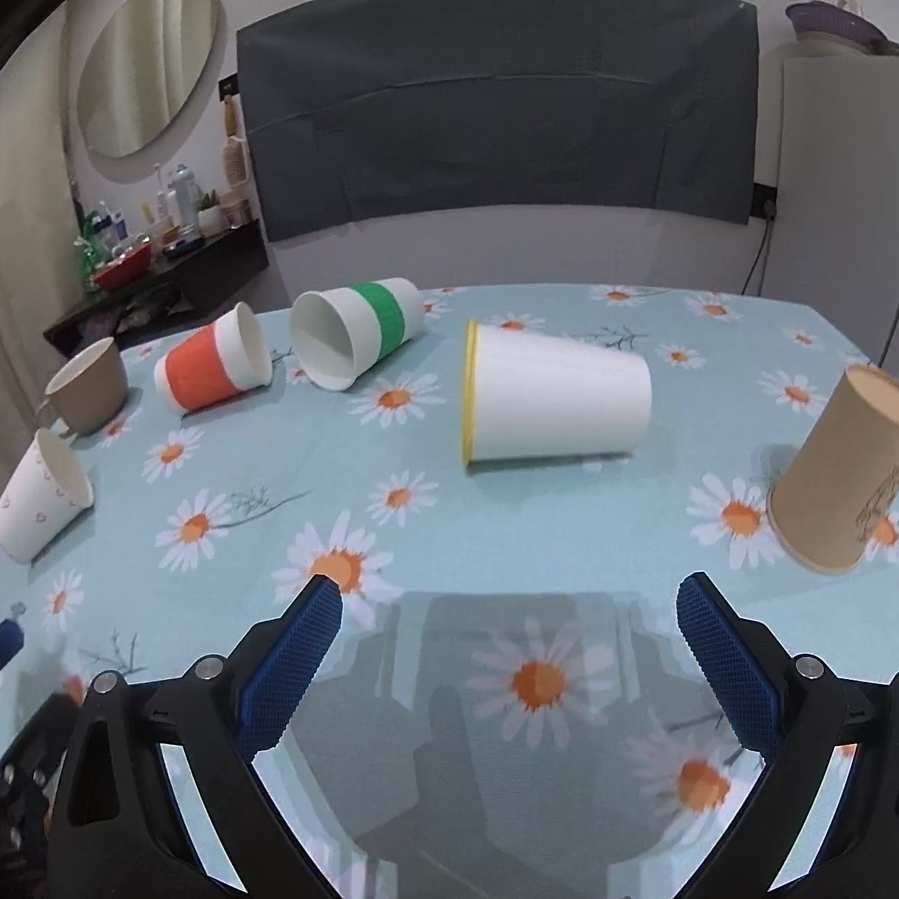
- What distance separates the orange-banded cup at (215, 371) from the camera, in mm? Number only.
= 260
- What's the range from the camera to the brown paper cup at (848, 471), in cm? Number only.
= 14.0
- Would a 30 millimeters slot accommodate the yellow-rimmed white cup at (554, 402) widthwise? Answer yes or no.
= no
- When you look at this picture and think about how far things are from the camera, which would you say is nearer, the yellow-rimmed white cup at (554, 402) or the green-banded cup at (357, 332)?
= yellow-rimmed white cup
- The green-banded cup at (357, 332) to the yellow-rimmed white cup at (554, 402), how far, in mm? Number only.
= 147
